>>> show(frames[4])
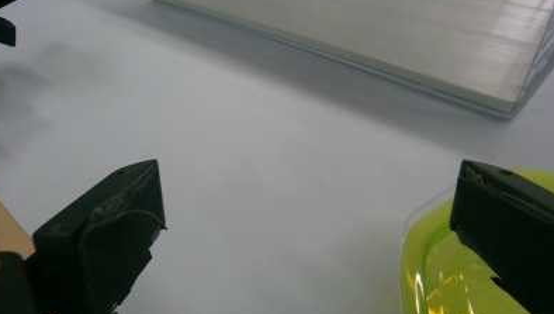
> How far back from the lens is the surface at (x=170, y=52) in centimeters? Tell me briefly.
About 30.5 cm from the camera.
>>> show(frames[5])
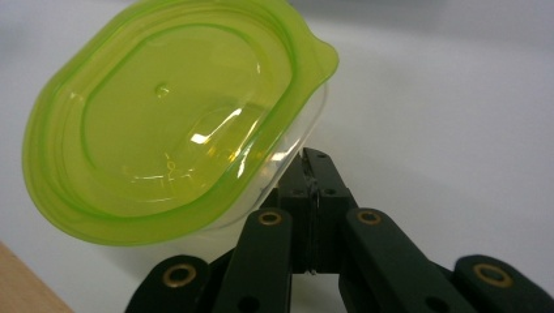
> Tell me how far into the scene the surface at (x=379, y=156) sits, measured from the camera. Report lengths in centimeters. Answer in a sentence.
Its depth is about 13.3 cm.
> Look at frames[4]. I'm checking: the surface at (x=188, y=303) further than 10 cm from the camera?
Yes.
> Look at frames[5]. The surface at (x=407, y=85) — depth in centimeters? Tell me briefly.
14.5 cm from the camera.
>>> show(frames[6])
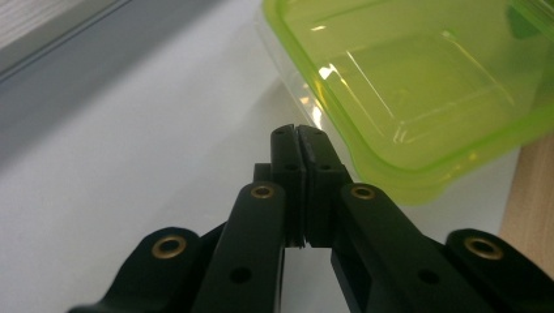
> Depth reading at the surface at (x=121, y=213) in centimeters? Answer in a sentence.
I'd estimate 12.4 cm.
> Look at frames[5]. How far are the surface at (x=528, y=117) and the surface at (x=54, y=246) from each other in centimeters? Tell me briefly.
About 24.8 cm apart.
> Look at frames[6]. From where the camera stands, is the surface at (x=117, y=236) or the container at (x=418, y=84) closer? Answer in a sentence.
That would be the surface at (x=117, y=236).
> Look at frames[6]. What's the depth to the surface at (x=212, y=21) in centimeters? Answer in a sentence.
The depth is 18.0 cm.
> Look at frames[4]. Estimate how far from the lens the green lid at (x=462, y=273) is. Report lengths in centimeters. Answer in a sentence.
I'd say 15.8 cm.
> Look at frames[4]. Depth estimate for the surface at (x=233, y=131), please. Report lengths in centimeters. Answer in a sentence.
It's 23.5 cm away.
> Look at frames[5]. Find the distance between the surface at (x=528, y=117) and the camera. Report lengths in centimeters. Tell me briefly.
Maybe 12.3 cm.
